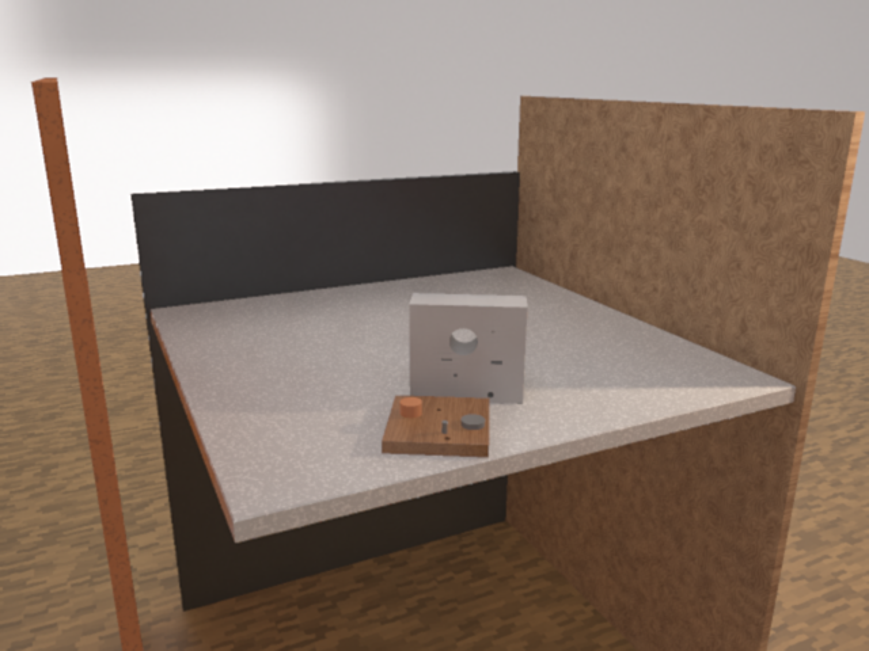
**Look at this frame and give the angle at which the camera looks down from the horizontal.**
approximately 19°

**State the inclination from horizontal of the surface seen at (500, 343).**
approximately 90°

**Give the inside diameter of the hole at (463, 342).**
approximately 43 millimeters

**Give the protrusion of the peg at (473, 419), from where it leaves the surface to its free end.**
approximately 8 millimeters

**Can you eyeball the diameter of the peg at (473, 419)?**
approximately 33 millimeters

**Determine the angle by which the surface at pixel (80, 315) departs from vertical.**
approximately 0°

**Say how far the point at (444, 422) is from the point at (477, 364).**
approximately 153 millimeters

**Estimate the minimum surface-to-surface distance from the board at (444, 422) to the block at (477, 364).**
approximately 24 millimeters

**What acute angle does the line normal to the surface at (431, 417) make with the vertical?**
approximately 0°

